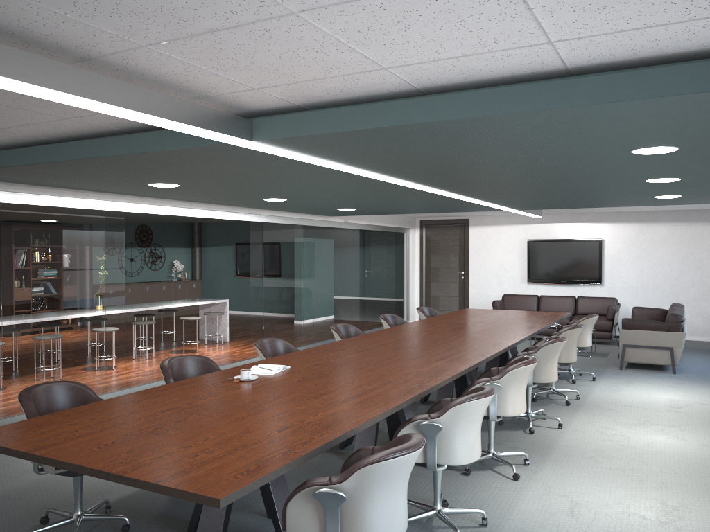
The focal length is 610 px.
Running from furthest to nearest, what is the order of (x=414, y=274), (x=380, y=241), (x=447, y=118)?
(x=414, y=274) > (x=380, y=241) > (x=447, y=118)

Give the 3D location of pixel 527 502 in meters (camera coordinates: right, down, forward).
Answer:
(1.01, 1.39, 3.60)

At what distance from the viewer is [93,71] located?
2481mm

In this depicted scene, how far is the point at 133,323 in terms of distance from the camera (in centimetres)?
842

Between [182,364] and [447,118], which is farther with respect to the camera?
[182,364]

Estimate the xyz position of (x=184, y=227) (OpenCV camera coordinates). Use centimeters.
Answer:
(-419, -94, 1506)

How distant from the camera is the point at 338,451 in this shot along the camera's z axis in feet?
14.9

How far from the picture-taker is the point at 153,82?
8.63 ft

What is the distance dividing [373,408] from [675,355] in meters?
5.91

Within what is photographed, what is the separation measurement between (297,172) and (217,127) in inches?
57.0

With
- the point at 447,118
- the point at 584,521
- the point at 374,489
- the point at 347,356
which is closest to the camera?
the point at 374,489

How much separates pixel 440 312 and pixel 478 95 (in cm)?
1009

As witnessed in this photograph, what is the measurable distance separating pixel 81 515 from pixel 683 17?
343 cm

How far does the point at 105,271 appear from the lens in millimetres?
5964

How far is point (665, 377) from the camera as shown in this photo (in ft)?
23.8

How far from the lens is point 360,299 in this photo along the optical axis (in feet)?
35.0

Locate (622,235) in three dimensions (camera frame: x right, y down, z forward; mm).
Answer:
(4695, -542, 10800)

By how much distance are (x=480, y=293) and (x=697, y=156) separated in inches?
333

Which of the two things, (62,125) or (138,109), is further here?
(62,125)

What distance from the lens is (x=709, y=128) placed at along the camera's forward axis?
9.26 feet

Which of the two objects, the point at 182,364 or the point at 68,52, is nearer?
the point at 68,52

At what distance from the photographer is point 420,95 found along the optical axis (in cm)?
285

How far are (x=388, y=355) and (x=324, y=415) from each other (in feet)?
5.71
